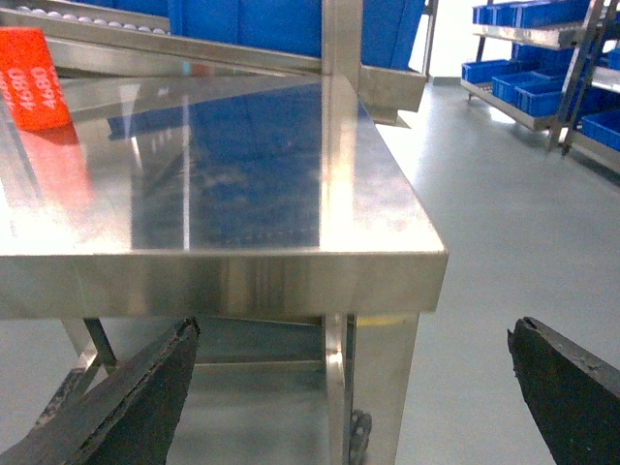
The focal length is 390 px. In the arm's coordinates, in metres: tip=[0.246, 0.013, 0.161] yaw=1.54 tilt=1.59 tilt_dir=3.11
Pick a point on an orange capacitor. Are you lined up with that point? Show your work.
Orange capacitor: at (31, 89)
Going straight down, the gripper lands at: (345, 421)
Error right in the picture ~ -0.276 m
Error up in the picture ~ 0.297 m
Picture right, in the arm's axes = (cos(yaw), sin(yaw)) = (cos(1.54), sin(1.54)) = (0.031, 1.000)
Picture up, in the arm's axes = (-sin(yaw), cos(yaw)) = (-1.000, 0.031)
Move = error right * picture right + error up * picture up = -0.276 * (0.031, 1.000) + 0.297 * (-1.000, 0.031) = (-0.306, -0.267) m
New position = tip + move = (0.246, 0.013) + (-0.306, -0.267) = (-0.060, -0.254) m
Length of the move = sqrt((-0.306)**2 + (-0.267)**2) = 0.406 m
Lined up (within 0.02 m)? 0.406 >= 0.02, so no
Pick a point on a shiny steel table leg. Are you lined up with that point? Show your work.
Shiny steel table leg: at (384, 338)
Going straight down, the gripper lands at: (345, 421)
Error right in the picture ~ 0.032 m
Error up in the picture ~ 0.103 m
Picture right, in the arm's axes = (cos(yaw), sin(yaw)) = (cos(1.54), sin(1.54)) = (0.031, 1.000)
Picture up, in the arm's axes = (-sin(yaw), cos(yaw)) = (-1.000, 0.031)
Move = error right * picture right + error up * picture up = 0.032 * (0.031, 1.000) + 0.103 * (-1.000, 0.031) = (-0.102, 0.035) m
New position = tip + move = (0.246, 0.013) + (-0.102, 0.035) = (0.144, 0.048) m
Length of the move = sqrt((-0.102)**2 + 0.035**2) = 0.108 m
Lined up (within 0.02 m)? 0.108 >= 0.02, so no
